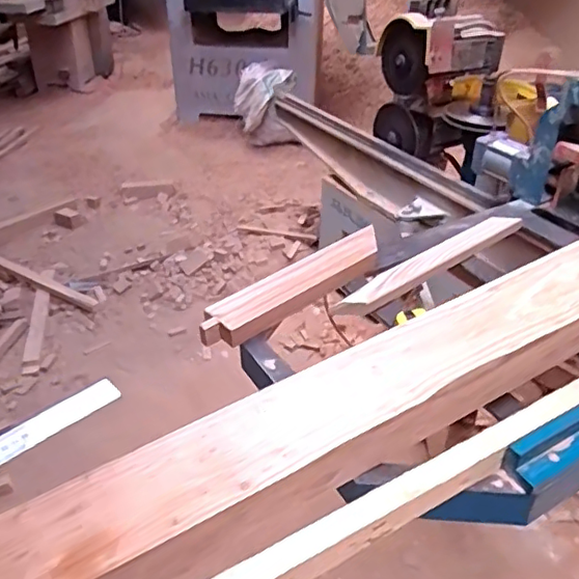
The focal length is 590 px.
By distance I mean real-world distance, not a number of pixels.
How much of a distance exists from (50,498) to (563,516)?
56.93 inches

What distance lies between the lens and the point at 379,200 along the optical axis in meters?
2.14

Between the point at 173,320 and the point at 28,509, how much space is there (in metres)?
1.78

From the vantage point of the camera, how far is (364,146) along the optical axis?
216.0cm

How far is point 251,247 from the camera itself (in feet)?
9.02

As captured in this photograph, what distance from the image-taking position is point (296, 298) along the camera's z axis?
3.458 ft

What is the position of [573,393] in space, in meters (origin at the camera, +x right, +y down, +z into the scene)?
(0.399, 0.147, 0.827)

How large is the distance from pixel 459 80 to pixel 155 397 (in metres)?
1.53

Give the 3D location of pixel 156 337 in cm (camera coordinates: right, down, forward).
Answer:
(-52.7, 19.1, 232.1)

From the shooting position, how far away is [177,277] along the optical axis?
8.691 ft

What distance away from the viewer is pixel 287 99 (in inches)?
99.70

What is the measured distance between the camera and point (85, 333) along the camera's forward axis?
7.543 feet

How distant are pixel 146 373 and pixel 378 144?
1204mm

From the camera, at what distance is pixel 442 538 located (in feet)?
5.11

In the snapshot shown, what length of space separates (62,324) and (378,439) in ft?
6.71

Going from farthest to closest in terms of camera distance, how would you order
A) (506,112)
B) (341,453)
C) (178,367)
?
(178,367) > (506,112) > (341,453)

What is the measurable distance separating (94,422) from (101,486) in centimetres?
141.2

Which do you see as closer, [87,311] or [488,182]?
[488,182]

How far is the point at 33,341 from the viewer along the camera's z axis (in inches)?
94.44

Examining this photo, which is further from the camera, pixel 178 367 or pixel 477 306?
pixel 178 367

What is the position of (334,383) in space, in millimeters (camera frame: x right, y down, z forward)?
(62, 128, 802)

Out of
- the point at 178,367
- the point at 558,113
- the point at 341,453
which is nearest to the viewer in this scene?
the point at 341,453

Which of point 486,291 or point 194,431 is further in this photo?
point 486,291
